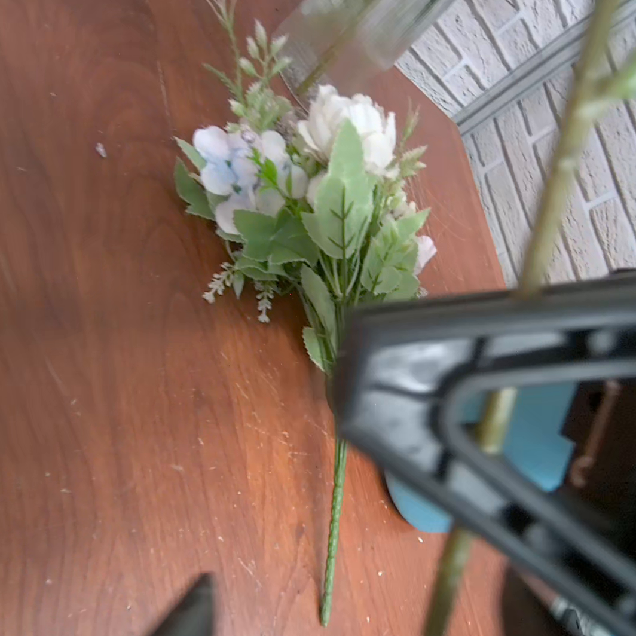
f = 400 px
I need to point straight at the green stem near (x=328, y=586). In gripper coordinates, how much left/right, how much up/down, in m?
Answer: It's 0.016m to the left and 0.127m down in the gripper's frame.
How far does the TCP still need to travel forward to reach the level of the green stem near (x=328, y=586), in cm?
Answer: 9.2cm.
